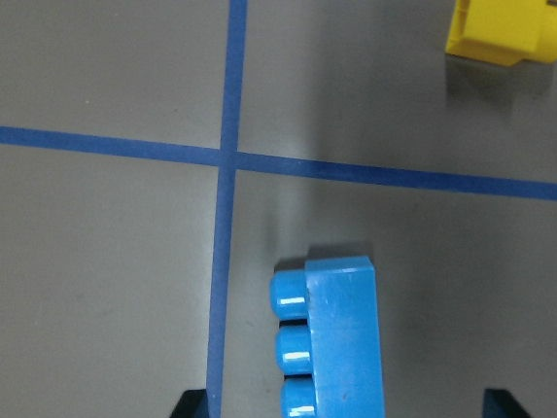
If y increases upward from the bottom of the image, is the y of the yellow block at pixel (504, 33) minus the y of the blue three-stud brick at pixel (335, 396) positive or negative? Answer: positive
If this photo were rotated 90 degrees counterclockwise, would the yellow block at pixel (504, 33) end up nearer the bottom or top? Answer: top
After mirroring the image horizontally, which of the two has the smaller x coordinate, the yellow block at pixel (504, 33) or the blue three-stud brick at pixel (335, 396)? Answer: the yellow block
